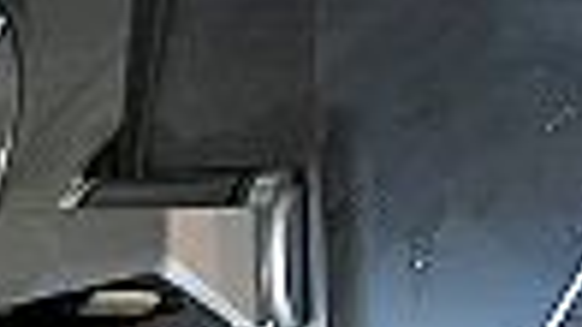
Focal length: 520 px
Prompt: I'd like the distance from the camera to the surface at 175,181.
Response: 38.0 centimetres

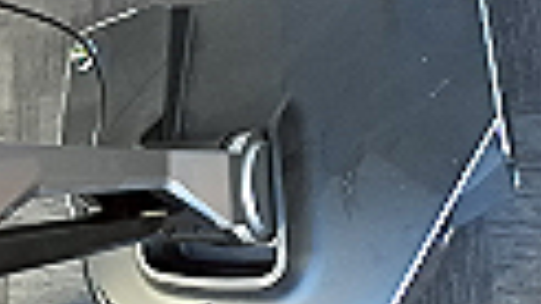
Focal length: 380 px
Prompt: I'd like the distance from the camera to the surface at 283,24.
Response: 49.9 centimetres

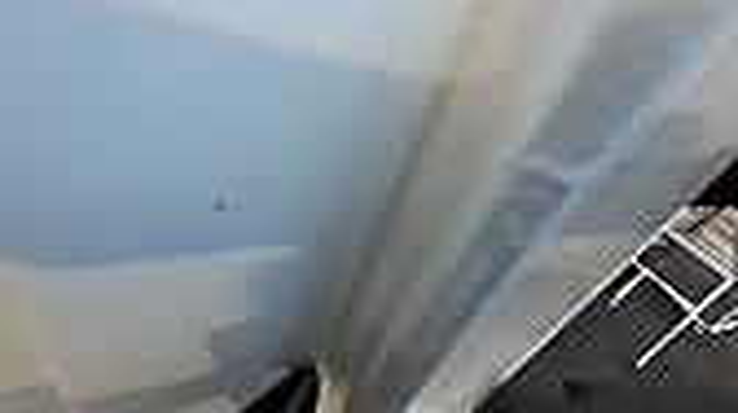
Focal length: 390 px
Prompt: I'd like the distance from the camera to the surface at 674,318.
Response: 169.9 centimetres

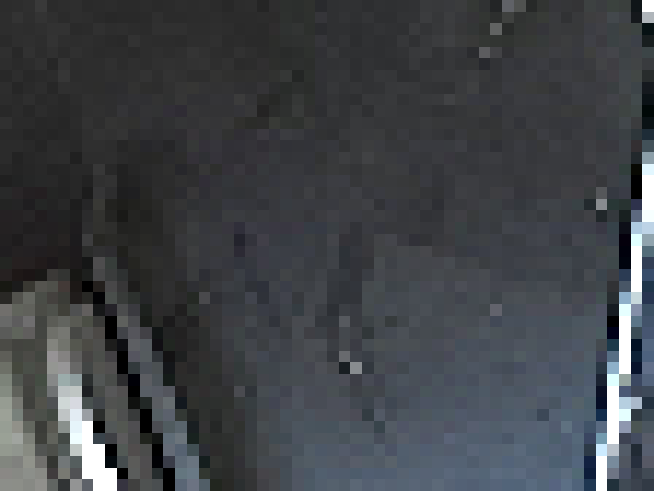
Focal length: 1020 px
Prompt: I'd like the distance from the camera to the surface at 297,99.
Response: 42.7 centimetres

